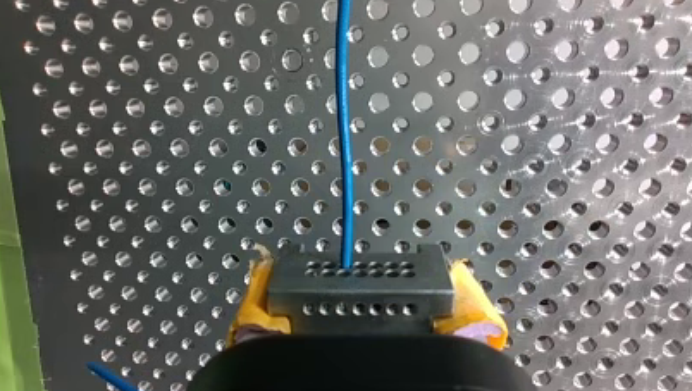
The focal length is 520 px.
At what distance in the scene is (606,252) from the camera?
0.795 feet

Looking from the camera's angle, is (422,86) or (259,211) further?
(259,211)

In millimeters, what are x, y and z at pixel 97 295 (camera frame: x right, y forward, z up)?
(-139, 292, -56)

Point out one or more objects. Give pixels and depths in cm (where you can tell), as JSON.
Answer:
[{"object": "black connector block", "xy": [355, 298], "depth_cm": 11.1}, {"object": "blue cable", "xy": [345, 145]}]

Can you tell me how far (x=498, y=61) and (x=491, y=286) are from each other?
109 mm

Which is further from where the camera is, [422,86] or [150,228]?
[150,228]

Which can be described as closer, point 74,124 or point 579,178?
point 579,178

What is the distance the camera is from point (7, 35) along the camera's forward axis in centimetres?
25.8

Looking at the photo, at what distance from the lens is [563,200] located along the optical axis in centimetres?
23.9

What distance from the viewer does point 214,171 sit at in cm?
26.1

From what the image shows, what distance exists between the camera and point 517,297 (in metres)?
0.25

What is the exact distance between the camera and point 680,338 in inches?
9.75

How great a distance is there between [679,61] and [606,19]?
0.04 m

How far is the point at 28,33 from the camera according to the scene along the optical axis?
0.26m

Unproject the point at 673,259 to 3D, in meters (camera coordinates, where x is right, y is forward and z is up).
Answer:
(0.152, 0.238, -0.030)

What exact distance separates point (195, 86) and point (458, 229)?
0.14 metres

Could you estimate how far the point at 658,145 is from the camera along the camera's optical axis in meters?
0.23

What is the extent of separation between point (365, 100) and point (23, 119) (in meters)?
0.18
